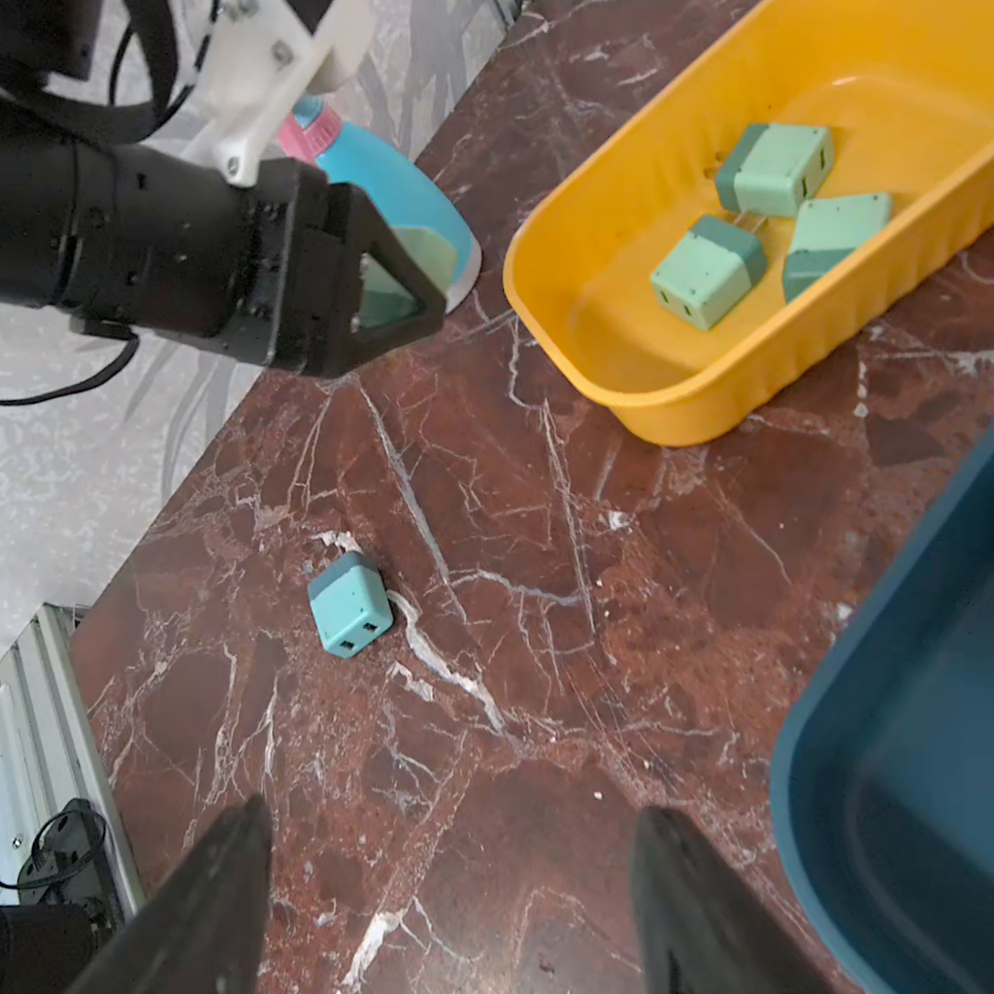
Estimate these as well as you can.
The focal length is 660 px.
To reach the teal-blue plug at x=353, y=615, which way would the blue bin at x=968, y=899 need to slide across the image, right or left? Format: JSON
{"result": "left"}

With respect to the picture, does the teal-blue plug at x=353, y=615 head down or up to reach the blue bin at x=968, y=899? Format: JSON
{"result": "down"}

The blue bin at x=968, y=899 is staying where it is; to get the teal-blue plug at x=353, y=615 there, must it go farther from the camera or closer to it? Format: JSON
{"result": "closer"}

